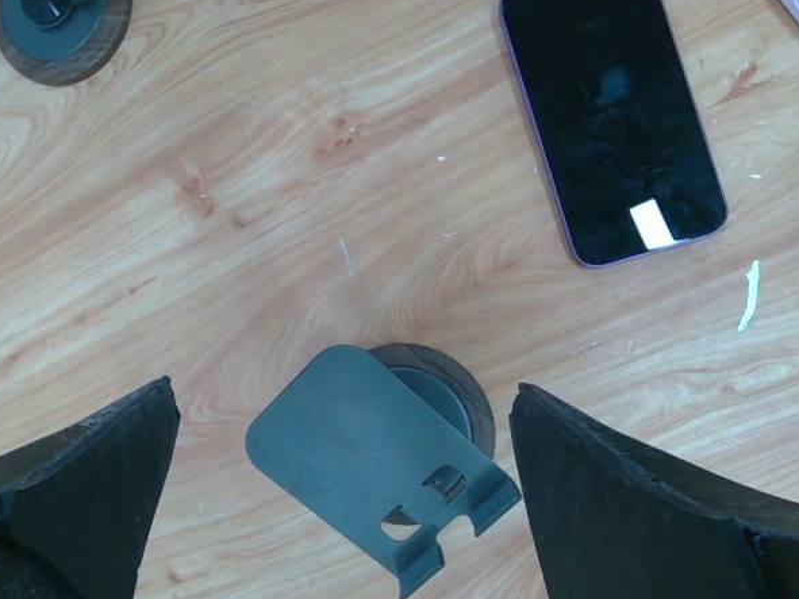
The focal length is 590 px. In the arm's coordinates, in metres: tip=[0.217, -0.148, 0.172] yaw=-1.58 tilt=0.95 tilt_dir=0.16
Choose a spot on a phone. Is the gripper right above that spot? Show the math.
Phone: at (614, 115)
Going straight down, the gripper lands at: (393, 378)
Offset right in the image ~ 0.096 m
Offset up in the image ~ 0.124 m
Image right, in the arm's axes = (cos(yaw), sin(yaw)) = (cos(-1.58), sin(-1.58)) = (-0.009, -1.000)
Image up, in the arm's axes = (-sin(yaw), cos(yaw)) = (1.000, -0.009)
Move = offset right * image right + offset up * image up = 0.096 * (-0.009, -1.000) + 0.124 * (1.000, -0.009) = (0.123, -0.097) m
New position = tip + move = (0.217, -0.148) + (0.123, -0.097) = (0.340, -0.245) m
Distance to move = sqrt(0.123**2 + (-0.097)**2) = 0.157 m
Lined up (within 0.02 m)? 0.157 >= 0.02, so no
